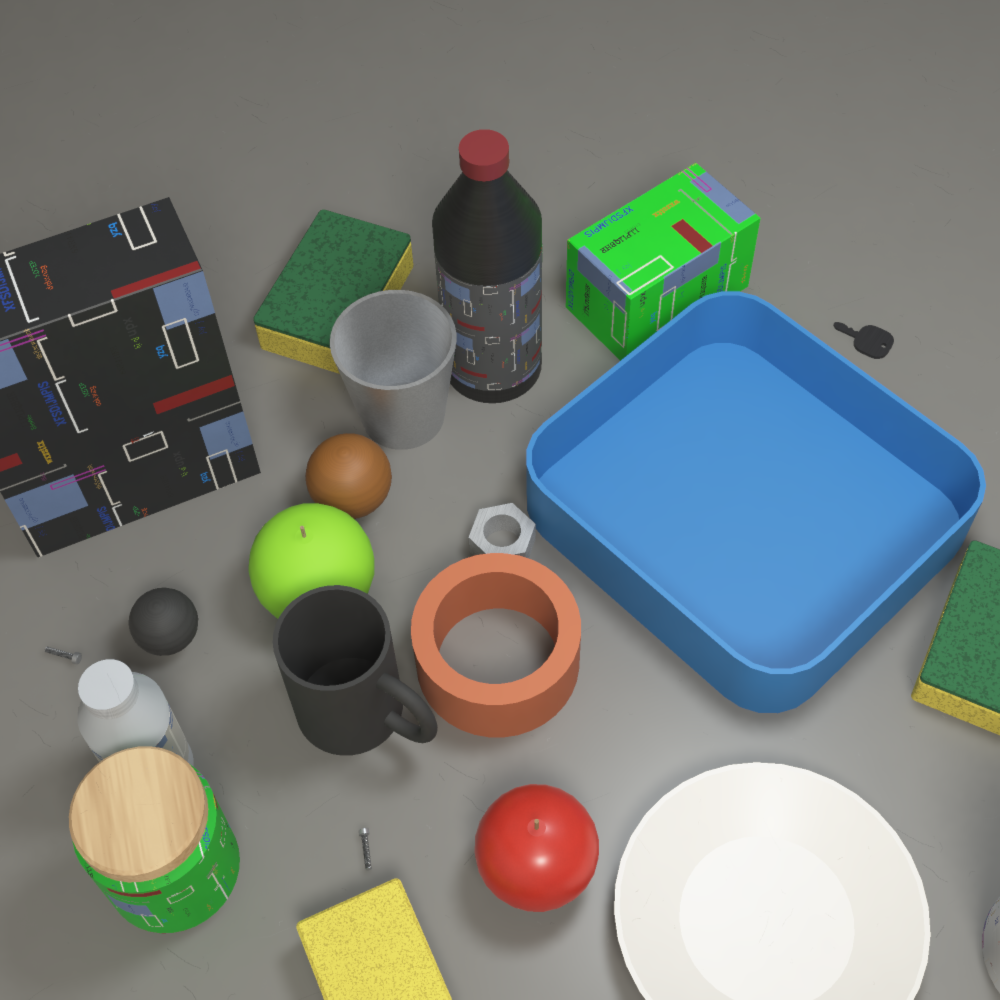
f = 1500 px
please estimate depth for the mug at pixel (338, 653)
94.0 cm
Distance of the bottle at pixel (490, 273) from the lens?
93.7 cm
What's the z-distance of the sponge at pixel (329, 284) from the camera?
107.0 cm
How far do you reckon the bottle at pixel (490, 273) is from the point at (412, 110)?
33.0 cm
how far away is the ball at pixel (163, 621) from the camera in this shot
92.3 cm
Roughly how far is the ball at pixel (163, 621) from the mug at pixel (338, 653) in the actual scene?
10.9 cm
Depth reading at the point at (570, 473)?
101.8 cm
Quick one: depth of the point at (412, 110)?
121.1 cm
